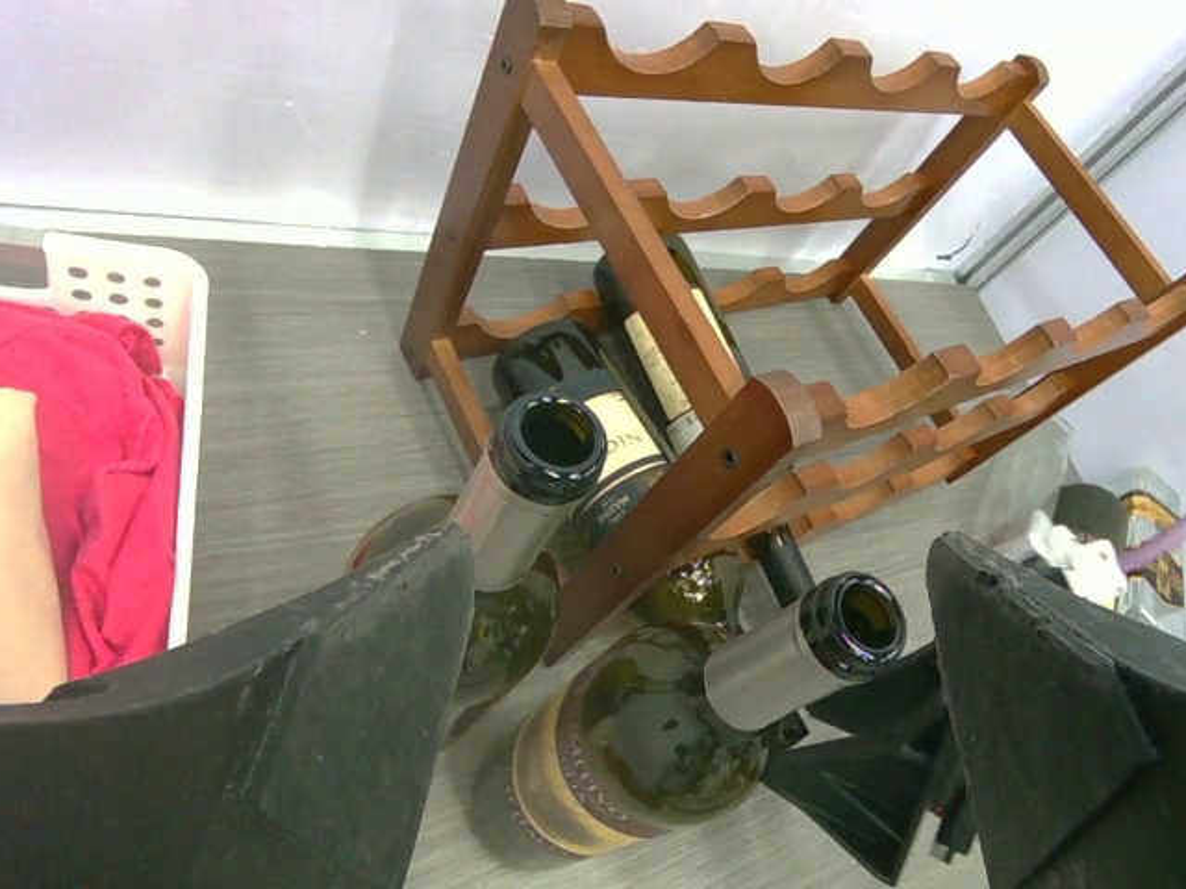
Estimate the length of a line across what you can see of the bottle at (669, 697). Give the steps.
True size ~ 6.8 cm
Opposite edges: (621, 641), (750, 789)
Size in the image = sqrt((750 - 621)**2 + (789 - 641)**2) = 196 px
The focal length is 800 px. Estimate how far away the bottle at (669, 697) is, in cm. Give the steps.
Depth = focal length * true size / size in the image = 800 * 6.8 / 196 = 27.8 cm
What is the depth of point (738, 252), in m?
0.707
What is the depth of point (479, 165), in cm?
39.4
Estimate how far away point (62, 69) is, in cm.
41.1
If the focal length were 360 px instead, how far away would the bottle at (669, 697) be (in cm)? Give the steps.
Depth = focal length * true size / size in the image = 360 * 6.8 / 196 = 12.5 cm
